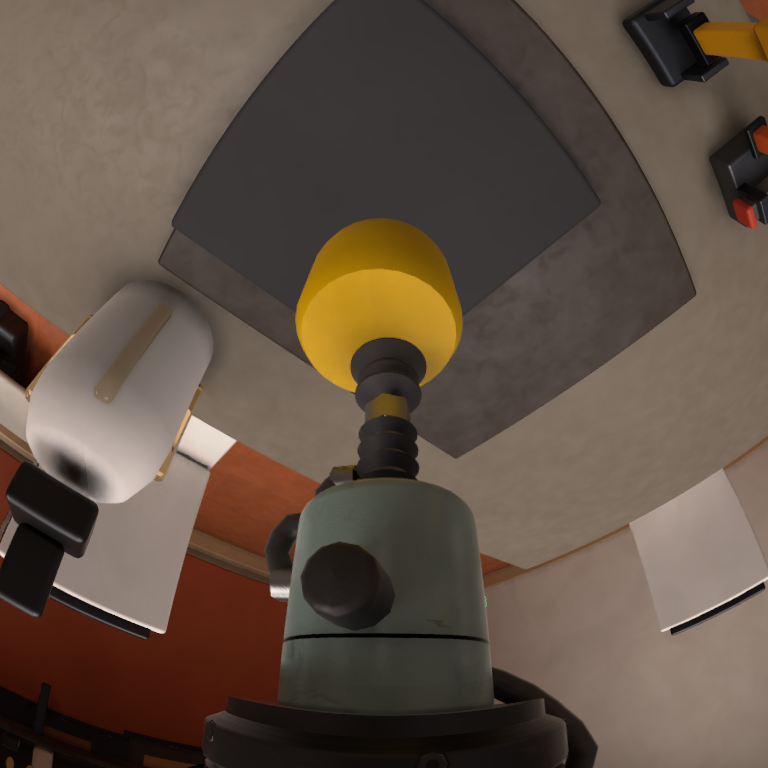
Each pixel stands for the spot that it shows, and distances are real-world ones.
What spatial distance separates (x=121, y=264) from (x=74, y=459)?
0.955 ft

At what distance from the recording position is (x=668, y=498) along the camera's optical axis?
888 mm

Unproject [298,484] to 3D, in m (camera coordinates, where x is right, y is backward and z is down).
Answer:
(-0.490, -2.121, 0.577)

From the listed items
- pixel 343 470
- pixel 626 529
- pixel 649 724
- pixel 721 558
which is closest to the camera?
pixel 343 470

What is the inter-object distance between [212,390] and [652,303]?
2.339 feet

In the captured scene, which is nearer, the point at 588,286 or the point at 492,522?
the point at 588,286

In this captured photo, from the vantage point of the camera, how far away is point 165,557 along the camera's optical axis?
918 millimetres

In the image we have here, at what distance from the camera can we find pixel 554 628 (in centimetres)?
235.8

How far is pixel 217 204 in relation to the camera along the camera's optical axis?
1.184 feet

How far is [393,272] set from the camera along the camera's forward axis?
10.2 cm

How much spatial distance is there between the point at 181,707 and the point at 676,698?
10.695ft

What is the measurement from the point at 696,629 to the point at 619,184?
2.791 m

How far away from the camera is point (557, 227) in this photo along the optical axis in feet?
1.228

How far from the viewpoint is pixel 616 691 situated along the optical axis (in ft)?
5.523

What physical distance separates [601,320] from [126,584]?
123.5 centimetres

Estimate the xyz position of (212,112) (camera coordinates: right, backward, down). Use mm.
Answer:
(-191, -324, -302)

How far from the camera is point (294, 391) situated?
0.607 m

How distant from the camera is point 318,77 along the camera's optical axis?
0.908 feet

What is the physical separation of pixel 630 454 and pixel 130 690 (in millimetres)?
2973

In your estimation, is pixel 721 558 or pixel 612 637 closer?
pixel 721 558

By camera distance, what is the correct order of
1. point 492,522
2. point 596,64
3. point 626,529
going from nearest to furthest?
point 596,64 < point 492,522 < point 626,529

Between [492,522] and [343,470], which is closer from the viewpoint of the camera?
[343,470]

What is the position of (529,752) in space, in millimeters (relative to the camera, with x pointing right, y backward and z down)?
(18, -30, 46)
